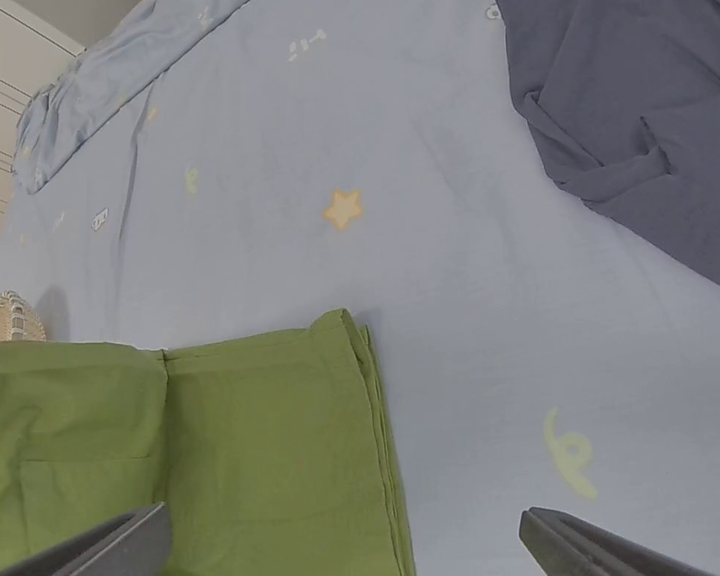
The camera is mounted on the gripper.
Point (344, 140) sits 32.9 centimeters from the camera.
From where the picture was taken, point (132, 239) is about 45.3 centimeters away.
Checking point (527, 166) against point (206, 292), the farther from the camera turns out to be point (206, 292).
